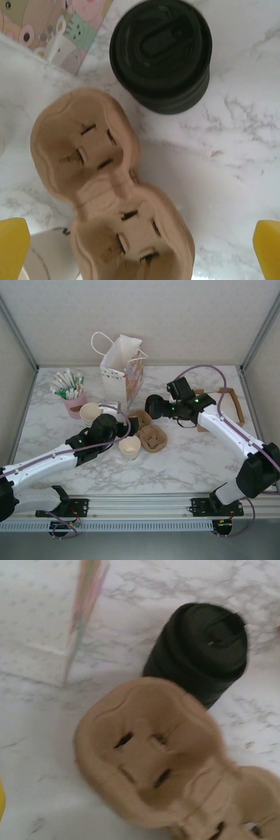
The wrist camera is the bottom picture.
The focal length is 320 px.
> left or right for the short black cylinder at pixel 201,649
right
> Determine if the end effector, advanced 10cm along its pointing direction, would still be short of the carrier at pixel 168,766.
Yes
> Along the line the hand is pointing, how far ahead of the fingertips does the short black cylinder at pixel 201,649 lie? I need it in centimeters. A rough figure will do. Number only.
19
